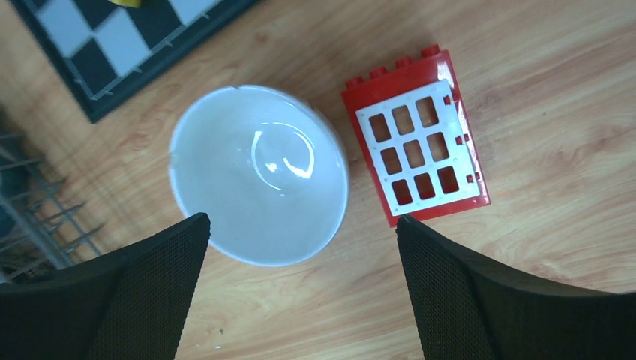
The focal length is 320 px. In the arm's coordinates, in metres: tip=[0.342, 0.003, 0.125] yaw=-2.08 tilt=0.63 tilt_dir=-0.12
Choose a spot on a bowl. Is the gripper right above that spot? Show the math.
Bowl: pixel (259, 172)
Going straight down, the gripper lands at: (338, 174)
Gap right in the image ≈ -0.066 m
Gap up in the image ≈ -0.006 m
Image right, in the arm's axes = (cos(yaw), sin(yaw)) = (cos(-2.08), sin(-2.08)) = (-0.487, -0.873)
Image up, in the arm's axes = (-sin(yaw), cos(yaw)) = (0.873, -0.487)
Move = gap right · image right + gap up · image up = -0.066 · (-0.487, -0.873) + (-0.006) · (0.873, -0.487) = (0.027, 0.061) m
New position = tip + move = (0.342, 0.003) + (0.027, 0.061) = (0.369, 0.064) m
Length of the move = √(0.027² + 0.061²) = 0.067 m
Lined up (within 0.02 m)? 0.067 ≥ 0.02, so no
